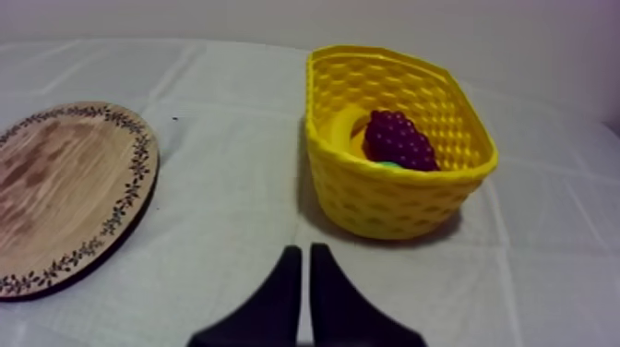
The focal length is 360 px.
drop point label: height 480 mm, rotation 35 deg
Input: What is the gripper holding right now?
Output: The gripper isn't holding anything.
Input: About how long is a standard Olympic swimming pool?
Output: An Olympic swimming pool is 50 metres long.
Input: Distance from camera to the spot near column 347, row 128 minus distance to the spot at pixel column 254, row 190: what is it? Don't use digits.
Output: Six centimetres.
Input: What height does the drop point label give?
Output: 480 mm
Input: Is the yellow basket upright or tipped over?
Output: Upright.
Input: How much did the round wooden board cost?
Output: I can't tell the price of the board from the photo.
